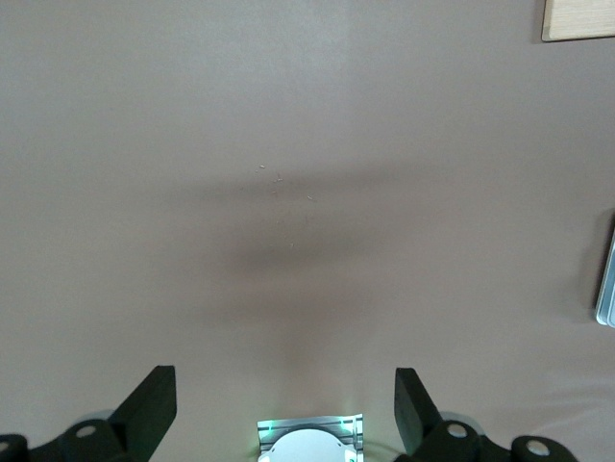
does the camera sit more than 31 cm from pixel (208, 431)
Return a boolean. True
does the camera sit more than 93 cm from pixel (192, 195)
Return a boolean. False
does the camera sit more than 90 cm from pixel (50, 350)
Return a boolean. False
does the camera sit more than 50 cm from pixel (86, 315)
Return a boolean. True
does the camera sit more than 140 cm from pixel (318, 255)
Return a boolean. False
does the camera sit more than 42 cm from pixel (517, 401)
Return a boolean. True
